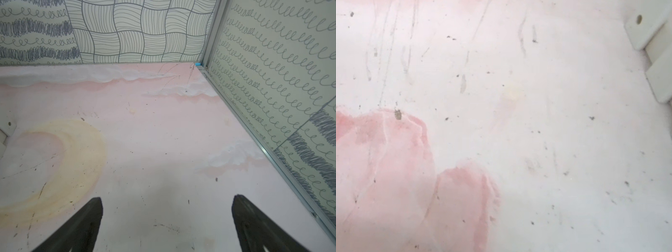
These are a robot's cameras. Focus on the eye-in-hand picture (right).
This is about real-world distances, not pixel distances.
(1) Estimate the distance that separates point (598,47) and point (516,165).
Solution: 10 cm
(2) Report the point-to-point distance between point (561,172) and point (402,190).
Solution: 8 cm
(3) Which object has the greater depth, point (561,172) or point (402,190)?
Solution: Point (561,172)
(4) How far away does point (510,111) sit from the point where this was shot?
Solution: 19 cm
